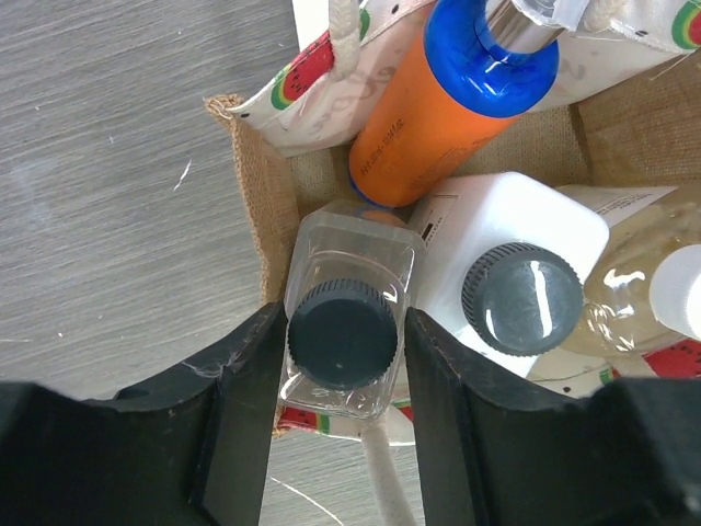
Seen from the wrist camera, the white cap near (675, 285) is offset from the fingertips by 10.7 centimetres right.
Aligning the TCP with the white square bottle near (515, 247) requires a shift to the right.
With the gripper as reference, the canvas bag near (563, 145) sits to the right.
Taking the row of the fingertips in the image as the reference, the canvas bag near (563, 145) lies above it.
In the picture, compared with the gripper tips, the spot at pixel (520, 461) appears lower.
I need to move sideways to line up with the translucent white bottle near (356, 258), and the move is 0.4 centimetres right.
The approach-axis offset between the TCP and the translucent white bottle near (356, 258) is 1.9 centimetres.
